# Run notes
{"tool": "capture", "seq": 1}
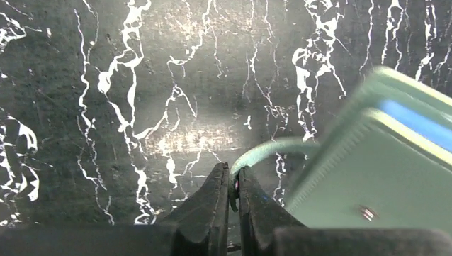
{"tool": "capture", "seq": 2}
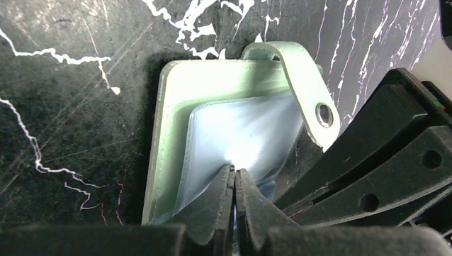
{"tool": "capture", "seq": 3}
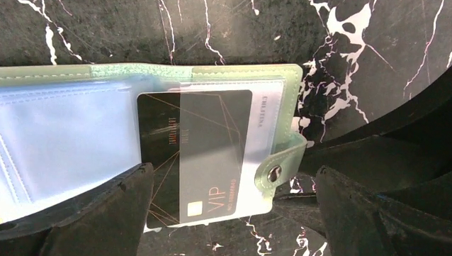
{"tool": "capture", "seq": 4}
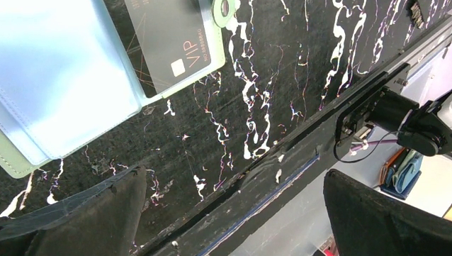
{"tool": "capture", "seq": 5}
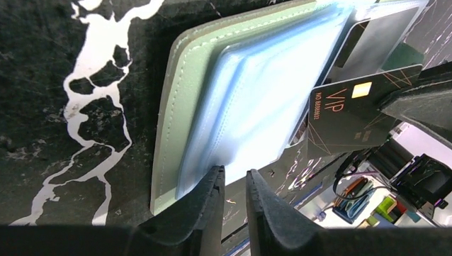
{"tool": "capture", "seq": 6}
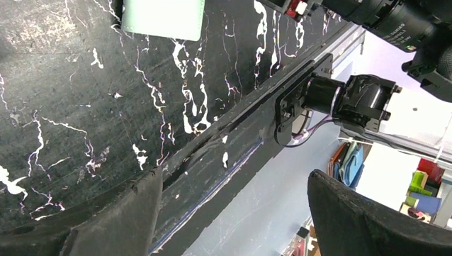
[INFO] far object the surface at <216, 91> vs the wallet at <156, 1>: surface at <216, 91>
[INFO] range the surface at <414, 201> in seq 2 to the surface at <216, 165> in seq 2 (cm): 8.9
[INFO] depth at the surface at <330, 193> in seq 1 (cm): 11.3
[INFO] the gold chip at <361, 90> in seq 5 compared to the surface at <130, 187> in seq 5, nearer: surface at <130, 187> in seq 5
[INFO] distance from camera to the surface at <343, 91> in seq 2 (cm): 23.8
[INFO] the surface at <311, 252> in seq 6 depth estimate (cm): 95.6
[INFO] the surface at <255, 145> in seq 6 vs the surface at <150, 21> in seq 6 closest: surface at <150, 21> in seq 6
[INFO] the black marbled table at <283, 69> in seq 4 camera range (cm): 30.7
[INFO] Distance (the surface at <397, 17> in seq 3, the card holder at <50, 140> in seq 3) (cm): 18.9
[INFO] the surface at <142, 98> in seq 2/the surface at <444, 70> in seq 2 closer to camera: surface at <142, 98> in seq 2
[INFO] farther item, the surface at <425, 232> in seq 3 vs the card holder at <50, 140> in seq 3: card holder at <50, 140> in seq 3
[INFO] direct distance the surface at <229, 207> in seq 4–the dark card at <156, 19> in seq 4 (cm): 26.1
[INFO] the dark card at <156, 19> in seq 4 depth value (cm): 18.1
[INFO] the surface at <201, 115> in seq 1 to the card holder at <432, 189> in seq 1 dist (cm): 27.2
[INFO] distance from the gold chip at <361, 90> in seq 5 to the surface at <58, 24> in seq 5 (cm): 13.6
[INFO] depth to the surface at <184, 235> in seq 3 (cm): 20.8
